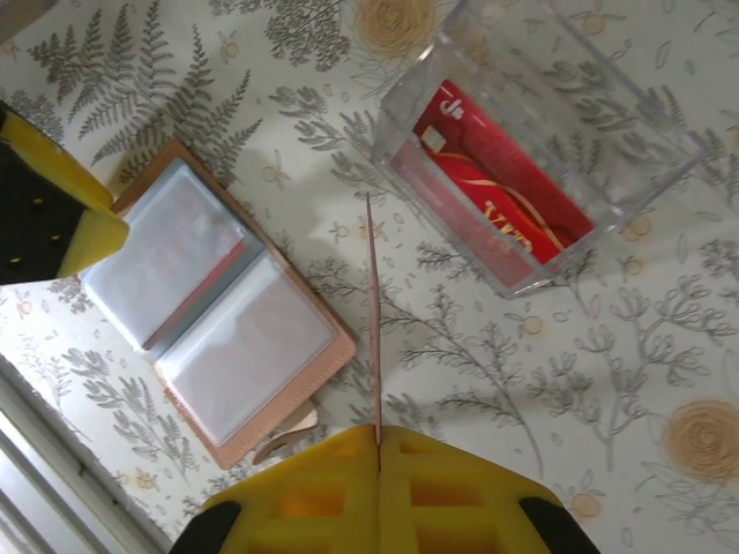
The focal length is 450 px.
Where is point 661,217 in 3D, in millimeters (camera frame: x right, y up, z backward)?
(137, 28, -213)

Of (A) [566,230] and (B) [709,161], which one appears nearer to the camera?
(A) [566,230]

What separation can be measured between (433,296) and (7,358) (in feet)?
0.896

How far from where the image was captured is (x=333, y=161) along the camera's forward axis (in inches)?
9.50

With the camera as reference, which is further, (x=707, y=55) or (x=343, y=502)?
(x=707, y=55)

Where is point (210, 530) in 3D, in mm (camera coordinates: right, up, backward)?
(-21, -32, -57)

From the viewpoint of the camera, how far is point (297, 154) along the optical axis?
0.245 m

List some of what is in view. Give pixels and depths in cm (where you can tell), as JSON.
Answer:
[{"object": "clear box", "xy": [647, 150]}, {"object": "table", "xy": [647, 300], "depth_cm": 21.6}, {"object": "thin card", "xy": [372, 312]}, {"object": "open card holder", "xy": [219, 306], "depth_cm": 24.3}, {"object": "red credit cards", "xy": [497, 191], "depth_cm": 19.5}]

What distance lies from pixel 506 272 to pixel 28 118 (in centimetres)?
29.9

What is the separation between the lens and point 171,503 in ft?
0.876

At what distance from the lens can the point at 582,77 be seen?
0.712 ft

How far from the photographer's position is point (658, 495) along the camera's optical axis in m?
0.218

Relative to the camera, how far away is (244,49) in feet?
0.815

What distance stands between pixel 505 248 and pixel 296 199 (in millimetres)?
114

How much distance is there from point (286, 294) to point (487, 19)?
0.173 m

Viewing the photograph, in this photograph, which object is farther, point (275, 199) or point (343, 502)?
point (275, 199)

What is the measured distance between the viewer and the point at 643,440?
8.59 inches

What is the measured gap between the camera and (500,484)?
0.066 metres
